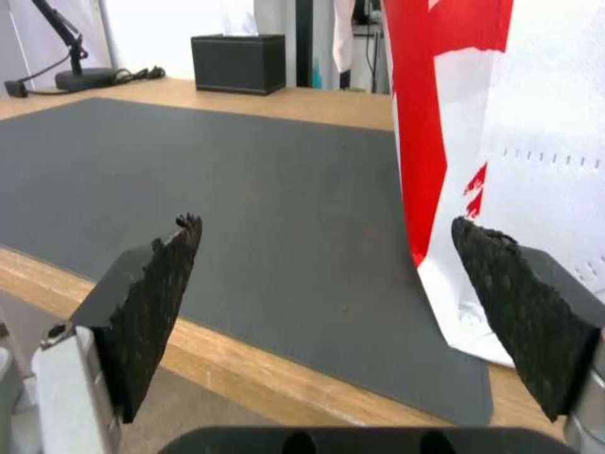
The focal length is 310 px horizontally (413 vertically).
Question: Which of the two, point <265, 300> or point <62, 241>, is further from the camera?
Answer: point <62, 241>

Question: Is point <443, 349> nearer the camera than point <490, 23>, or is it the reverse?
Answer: point <490, 23>

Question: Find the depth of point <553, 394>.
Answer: 3.2 inches

